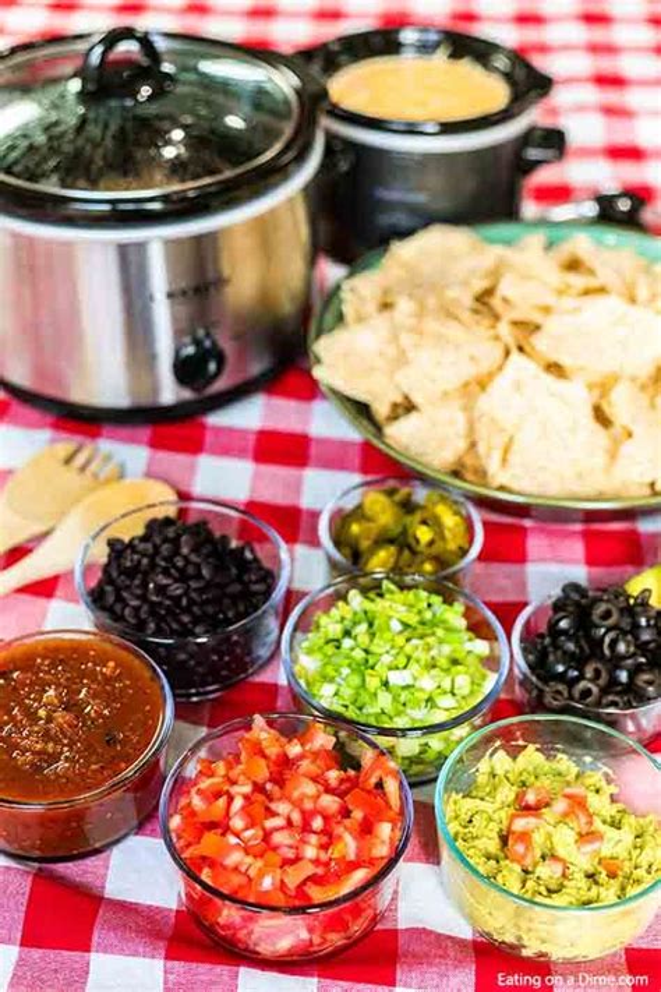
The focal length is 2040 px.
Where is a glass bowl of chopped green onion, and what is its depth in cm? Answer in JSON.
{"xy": [396, 662], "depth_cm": 104.1}
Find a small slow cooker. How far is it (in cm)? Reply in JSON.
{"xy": [426, 152], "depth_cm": 136.7}
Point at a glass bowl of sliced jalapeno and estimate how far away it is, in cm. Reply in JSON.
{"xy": [400, 529], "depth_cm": 115.5}
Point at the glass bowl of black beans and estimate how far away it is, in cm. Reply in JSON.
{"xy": [190, 589], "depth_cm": 108.5}
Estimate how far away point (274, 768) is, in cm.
99.0
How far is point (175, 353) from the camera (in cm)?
123.2
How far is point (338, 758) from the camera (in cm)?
100.2
